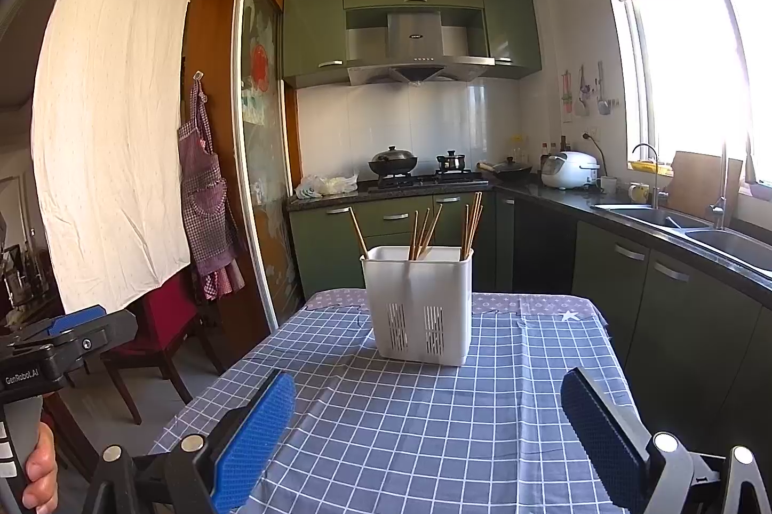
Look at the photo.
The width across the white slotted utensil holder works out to 14 centimetres.
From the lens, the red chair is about 104 centimetres away.
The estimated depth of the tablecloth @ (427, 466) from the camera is 30 centimetres.
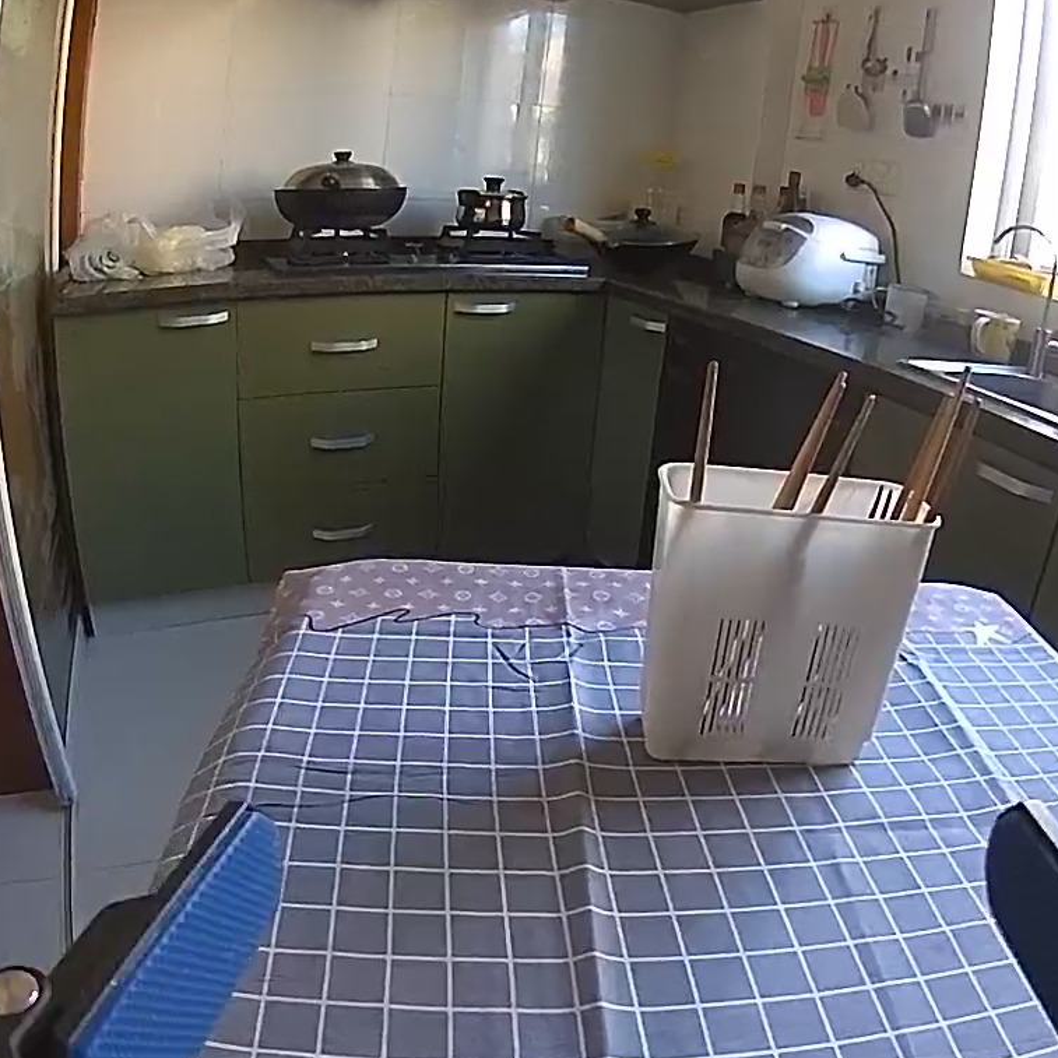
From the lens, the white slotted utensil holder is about 44 centimetres away.
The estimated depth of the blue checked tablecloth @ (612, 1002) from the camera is 33 centimetres.
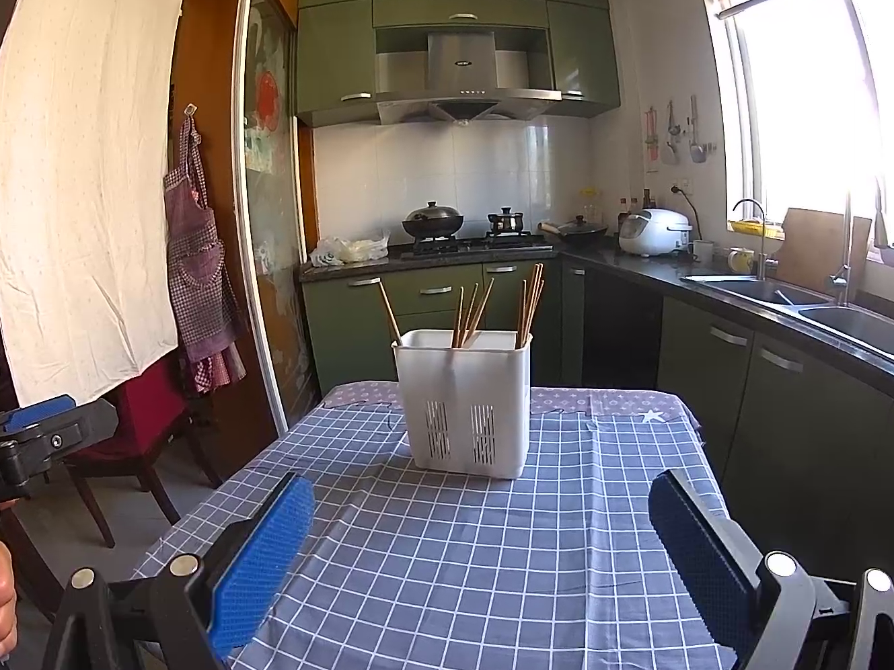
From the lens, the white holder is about 44 centimetres away.
